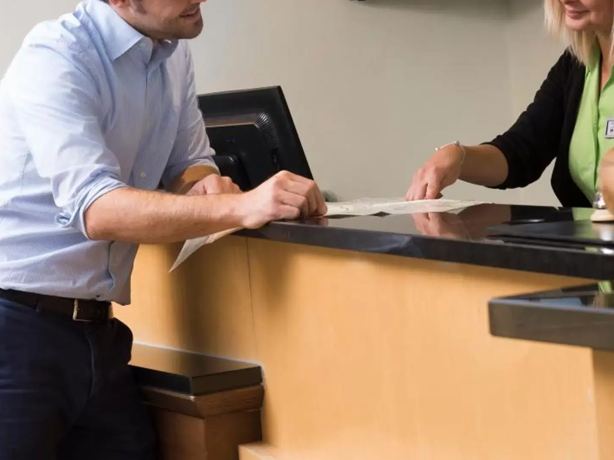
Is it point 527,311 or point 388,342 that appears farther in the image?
point 388,342

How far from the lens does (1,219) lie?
2436mm

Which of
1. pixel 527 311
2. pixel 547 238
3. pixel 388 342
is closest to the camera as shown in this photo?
pixel 527 311

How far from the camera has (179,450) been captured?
8.28 feet

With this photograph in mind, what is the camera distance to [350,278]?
79.4 inches

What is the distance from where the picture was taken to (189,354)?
8.79 ft

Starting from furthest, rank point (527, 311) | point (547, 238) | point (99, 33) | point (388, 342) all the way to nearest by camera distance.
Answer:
point (99, 33) > point (388, 342) > point (547, 238) > point (527, 311)

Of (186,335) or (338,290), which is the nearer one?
(338,290)

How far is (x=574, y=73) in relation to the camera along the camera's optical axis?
9.39ft

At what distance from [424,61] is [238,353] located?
3.95 metres

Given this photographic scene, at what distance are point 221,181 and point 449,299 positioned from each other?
2.63 ft

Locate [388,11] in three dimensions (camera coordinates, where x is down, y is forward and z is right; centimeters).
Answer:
(-102, 619, 38)

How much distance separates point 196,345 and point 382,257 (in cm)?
86

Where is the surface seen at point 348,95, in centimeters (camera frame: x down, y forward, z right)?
(-63, 615, 19)

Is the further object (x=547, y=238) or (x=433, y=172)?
(x=433, y=172)

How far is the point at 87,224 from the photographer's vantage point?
7.39ft

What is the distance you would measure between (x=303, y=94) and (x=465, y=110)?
2.65ft

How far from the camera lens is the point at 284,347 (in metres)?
2.31

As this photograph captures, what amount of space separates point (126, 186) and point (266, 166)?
783 millimetres

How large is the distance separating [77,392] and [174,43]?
68cm

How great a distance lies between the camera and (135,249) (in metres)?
2.50

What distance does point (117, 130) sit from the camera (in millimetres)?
2486

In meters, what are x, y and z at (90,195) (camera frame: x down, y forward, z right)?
(-0.06, 2.24, -0.36)
